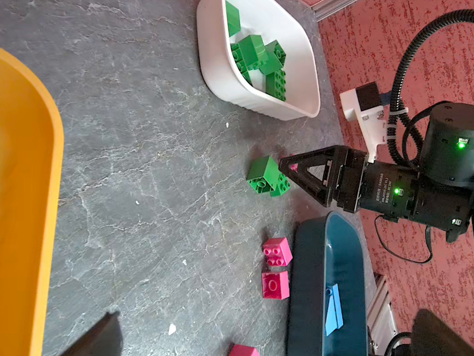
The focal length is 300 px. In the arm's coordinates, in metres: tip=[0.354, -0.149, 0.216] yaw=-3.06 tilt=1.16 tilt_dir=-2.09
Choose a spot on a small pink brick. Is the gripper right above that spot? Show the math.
Small pink brick: at (274, 280)
Where the gripper would land: (33, 309)
Error right in the picture ≈ 0.268 m
Error up in the picture ≈ 0.021 m
Picture right, in the arm's axes = (cos(yaw), sin(yaw)) = (cos(-3.06), sin(-3.06)) = (-0.997, -0.082)
Picture up, in the arm's axes = (-sin(yaw), cos(yaw)) = (0.082, -0.997)
Move = error right · picture right + error up · picture up = 0.268 · (-0.997, -0.082) + 0.021 · (0.082, -0.997) = (-0.265, -0.043) m
Goal = tip + move = (0.354, -0.149) + (-0.265, -0.043) = (0.089, -0.192) m
Length of the move = √((-0.265)² + (-0.043)²) = 0.268 m
Lined up (within 0.02 m)? 0.268 ≥ 0.02, so no
